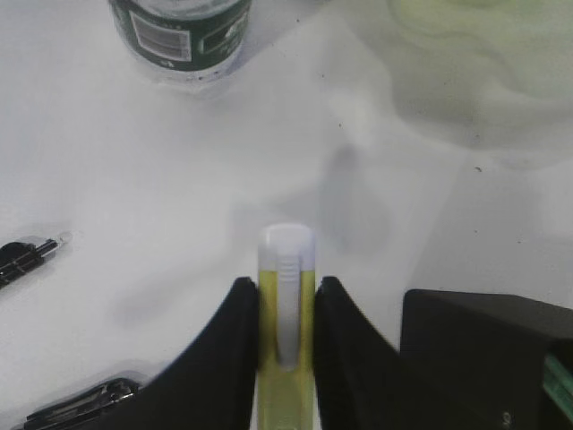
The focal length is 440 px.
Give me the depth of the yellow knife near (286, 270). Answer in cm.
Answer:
Close to 11.3 cm.
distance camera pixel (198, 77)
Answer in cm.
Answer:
I'd estimate 21.0 cm.
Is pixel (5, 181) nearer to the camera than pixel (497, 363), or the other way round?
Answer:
Pixel (497, 363), it seems.
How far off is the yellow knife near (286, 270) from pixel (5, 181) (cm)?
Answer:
Somewhere around 16.5 cm.
